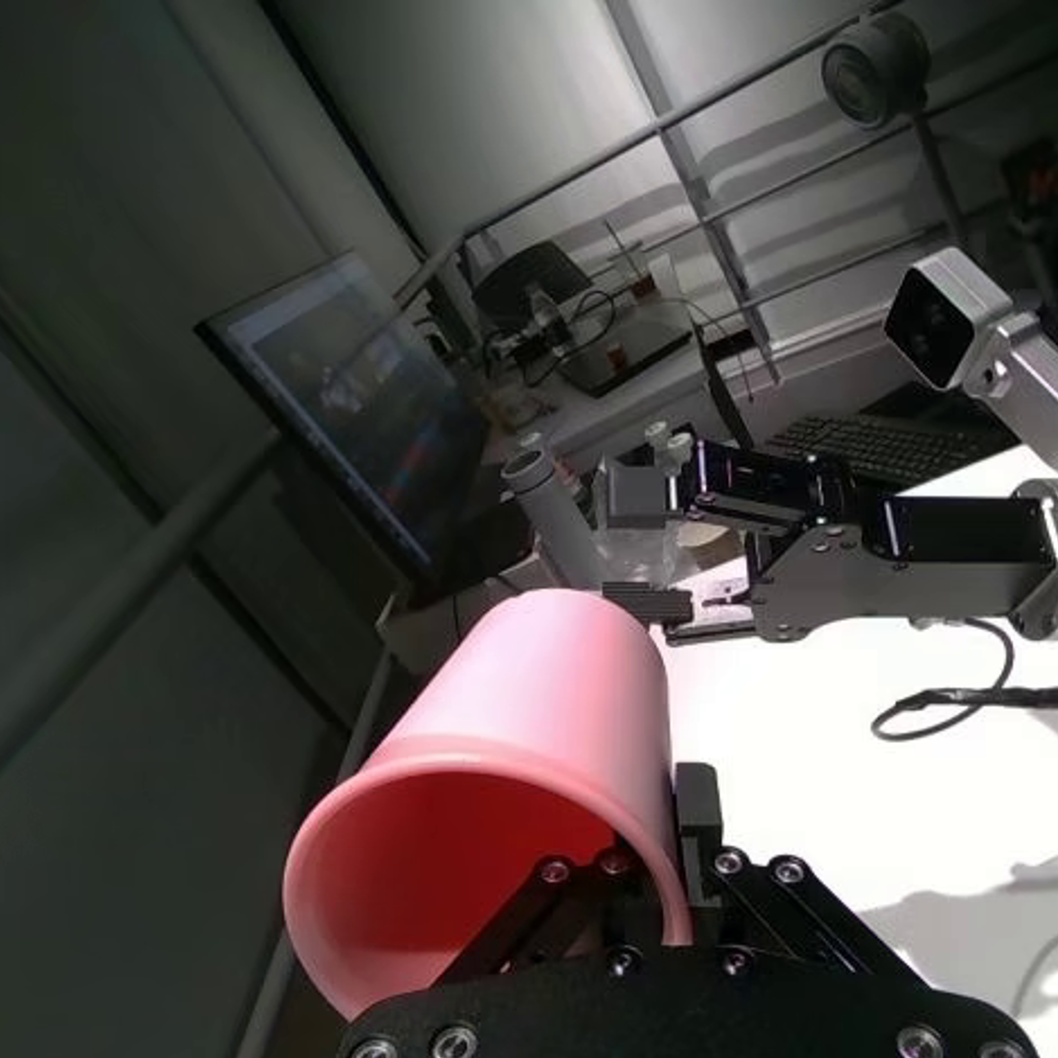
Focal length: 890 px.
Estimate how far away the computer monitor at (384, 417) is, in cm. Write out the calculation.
Real size ~ 36.3 cm
Endpoints: (273, 288), (461, 507)
Size in pixels = sqrt((461 - 273)**2 + (507 - 288)**2) = 289 px
Depth = focal length * real size / size in pixels = 890 * 36.3 / 289 = 111.8 cm
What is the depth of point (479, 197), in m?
3.21
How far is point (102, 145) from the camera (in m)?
1.60
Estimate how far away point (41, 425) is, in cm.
114.6
